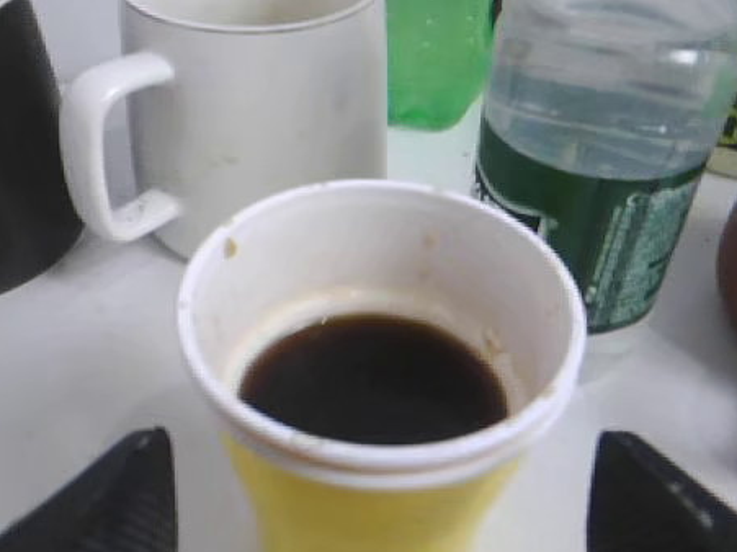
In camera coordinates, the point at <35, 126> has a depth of 24.7 centimeters.
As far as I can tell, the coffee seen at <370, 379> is 16.2 centimeters from the camera.
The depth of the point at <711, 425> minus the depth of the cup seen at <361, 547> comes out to 9.0 centimeters.
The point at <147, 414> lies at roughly 22.2 centimeters from the camera.
